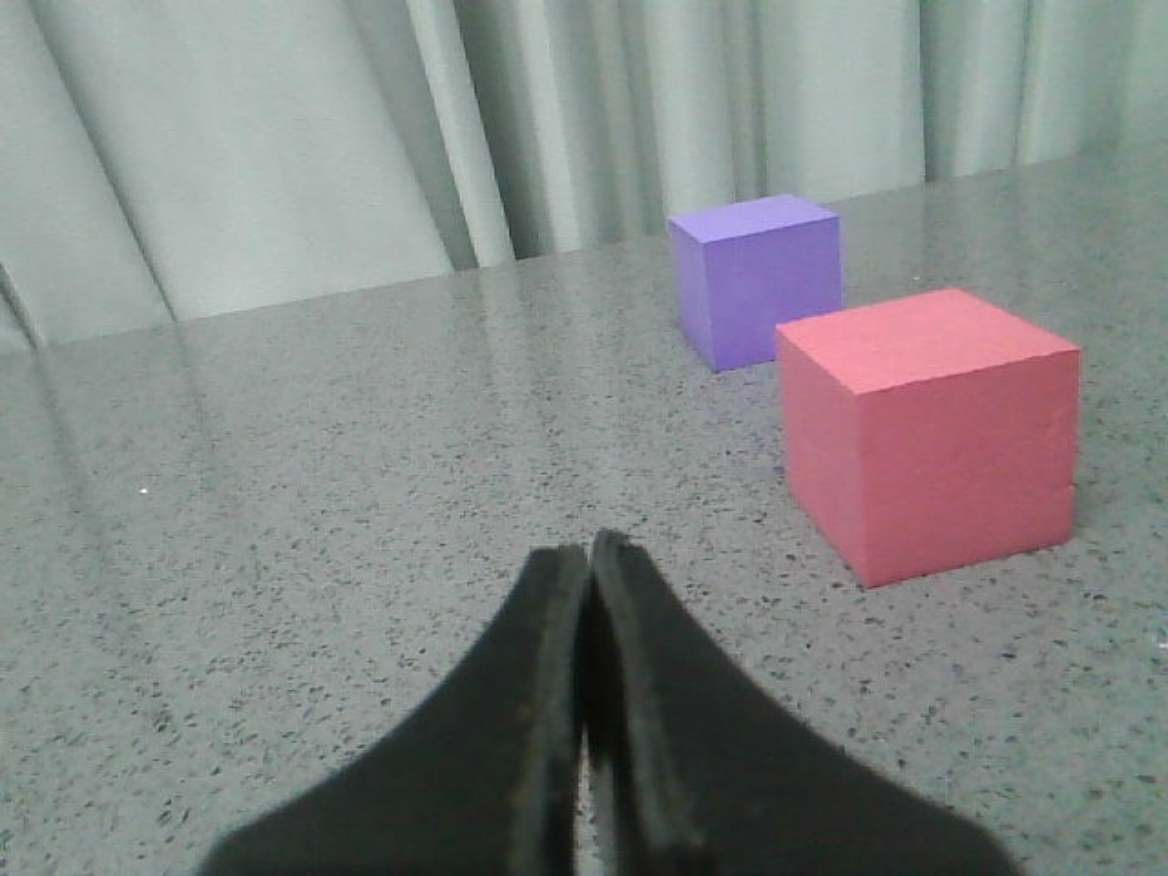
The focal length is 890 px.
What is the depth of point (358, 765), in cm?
6.6
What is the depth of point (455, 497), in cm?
32.8
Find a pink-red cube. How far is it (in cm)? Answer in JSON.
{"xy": [931, 429], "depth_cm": 22.7}
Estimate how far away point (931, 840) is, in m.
0.058
